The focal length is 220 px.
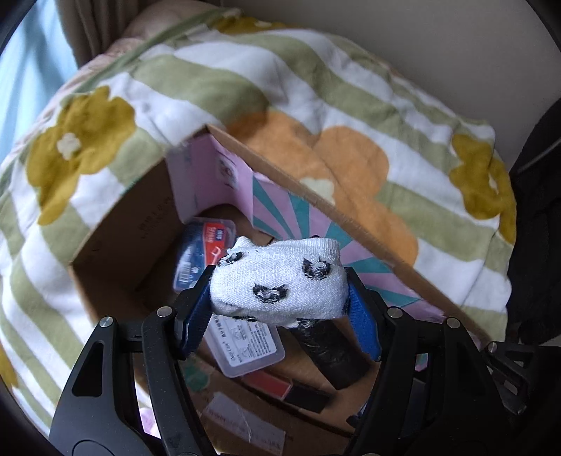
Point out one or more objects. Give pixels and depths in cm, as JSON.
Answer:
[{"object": "plush fleece blanket", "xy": [316, 91], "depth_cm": 29.3}, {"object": "matt corrugated cardboard box", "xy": [116, 225], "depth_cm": 13.8}, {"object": "white knit cloth sock", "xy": [277, 284], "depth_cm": 8.8}]

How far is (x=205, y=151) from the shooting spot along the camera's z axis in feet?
0.579

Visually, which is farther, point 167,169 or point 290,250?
point 167,169

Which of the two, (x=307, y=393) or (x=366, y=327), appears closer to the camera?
(x=366, y=327)

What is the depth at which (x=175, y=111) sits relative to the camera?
0.740ft

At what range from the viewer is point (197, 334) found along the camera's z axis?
7.3cm

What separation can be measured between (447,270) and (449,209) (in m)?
0.090

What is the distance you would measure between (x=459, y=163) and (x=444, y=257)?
19.6 cm

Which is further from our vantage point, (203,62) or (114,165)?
(203,62)

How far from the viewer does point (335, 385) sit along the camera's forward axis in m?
0.152

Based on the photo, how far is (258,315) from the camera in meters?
0.089

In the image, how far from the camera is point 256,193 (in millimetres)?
175

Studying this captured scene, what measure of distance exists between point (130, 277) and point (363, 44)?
2.318 feet

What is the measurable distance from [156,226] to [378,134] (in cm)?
31.3

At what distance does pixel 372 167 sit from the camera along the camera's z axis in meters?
0.271

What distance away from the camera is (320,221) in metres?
0.150

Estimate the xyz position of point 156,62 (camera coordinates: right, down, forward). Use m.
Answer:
(-0.214, -0.265, 0.258)

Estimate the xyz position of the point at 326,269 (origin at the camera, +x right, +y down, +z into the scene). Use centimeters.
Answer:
(2.1, 2.4, 9.3)
